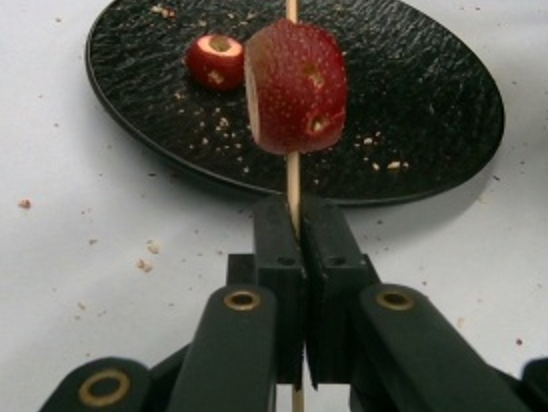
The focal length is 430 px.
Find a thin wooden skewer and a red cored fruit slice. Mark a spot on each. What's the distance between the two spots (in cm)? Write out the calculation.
Thin wooden skewer: pixel (293, 159), depth ≈ 9.5 cm
Red cored fruit slice: pixel (297, 85), depth ≈ 8.4 cm
Gap in the image plane ≈ 1.3 cm
Depth gap = 9.5 - 8.4 = 1.1 cm
Distance = √(gap in the image plane² + depth gap²) = √(1.3² + 1.1²) = 1.7 cm
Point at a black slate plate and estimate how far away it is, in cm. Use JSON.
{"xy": [423, 133], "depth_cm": 20.4}
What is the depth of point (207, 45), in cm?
20.6
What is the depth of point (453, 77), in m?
0.234
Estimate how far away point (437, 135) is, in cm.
20.3
